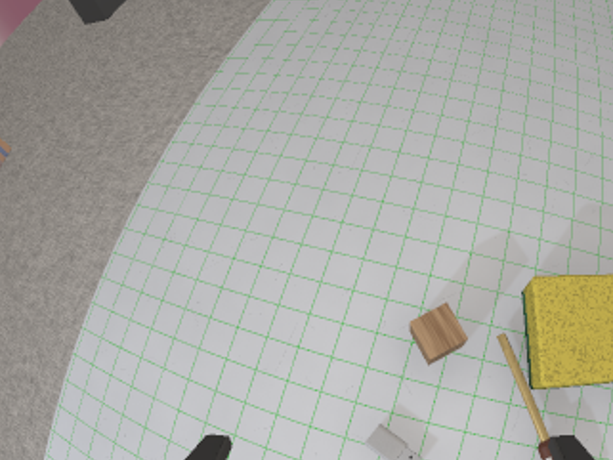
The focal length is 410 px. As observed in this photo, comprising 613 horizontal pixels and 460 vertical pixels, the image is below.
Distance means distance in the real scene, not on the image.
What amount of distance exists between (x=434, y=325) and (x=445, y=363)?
0.032m

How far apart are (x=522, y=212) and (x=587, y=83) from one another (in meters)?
0.171

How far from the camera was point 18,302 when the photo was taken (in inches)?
60.32

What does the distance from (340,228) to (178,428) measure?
0.595ft

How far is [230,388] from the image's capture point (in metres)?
0.256

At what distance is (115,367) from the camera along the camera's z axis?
0.932 ft

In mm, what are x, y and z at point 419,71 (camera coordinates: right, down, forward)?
(96, -146, 344)

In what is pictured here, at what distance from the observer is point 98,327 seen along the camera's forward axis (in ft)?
0.997

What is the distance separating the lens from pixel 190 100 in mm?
1767

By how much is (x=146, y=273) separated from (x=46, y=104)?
2571 mm

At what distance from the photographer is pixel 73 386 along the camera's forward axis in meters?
0.287

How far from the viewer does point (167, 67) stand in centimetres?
195.0

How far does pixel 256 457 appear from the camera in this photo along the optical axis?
0.760 ft

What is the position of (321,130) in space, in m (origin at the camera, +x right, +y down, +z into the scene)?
(0.011, -0.082, 0.334)

